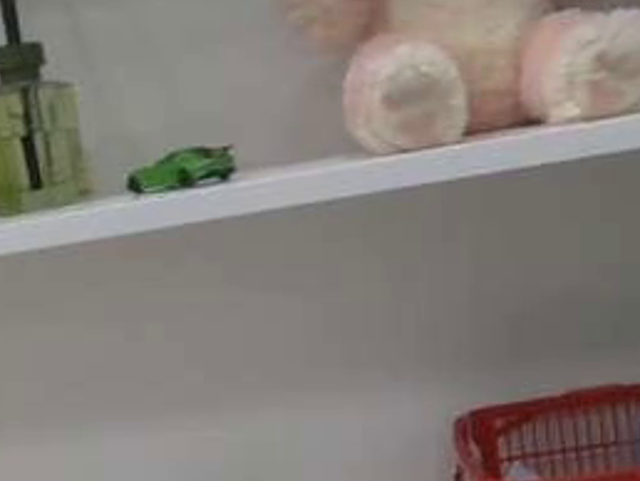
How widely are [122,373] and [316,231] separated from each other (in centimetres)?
20.7

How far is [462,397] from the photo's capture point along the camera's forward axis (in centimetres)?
82.8

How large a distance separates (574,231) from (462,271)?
0.09 metres

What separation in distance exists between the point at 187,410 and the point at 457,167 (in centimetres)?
37.5

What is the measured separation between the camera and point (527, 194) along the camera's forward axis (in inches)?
31.68

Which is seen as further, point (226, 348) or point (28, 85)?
point (226, 348)

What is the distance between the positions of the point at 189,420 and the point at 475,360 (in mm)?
247

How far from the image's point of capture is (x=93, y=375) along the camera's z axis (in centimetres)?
83.0

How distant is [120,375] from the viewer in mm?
830

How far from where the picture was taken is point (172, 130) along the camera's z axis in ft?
2.62

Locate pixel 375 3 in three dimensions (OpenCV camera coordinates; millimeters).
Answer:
(36, -157, 672)

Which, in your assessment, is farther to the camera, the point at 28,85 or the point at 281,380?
the point at 281,380

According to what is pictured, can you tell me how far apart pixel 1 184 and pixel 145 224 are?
14.6 cm

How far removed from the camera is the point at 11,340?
0.83 metres

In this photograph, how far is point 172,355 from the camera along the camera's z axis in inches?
32.55

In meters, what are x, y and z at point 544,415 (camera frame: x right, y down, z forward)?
(0.183, 0.145, 0.814)

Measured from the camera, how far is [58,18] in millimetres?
794

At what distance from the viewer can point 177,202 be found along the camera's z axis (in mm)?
574

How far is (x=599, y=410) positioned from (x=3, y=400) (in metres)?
0.51

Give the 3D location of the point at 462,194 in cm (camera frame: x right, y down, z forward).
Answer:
(11.3, -3.5, 80.5)
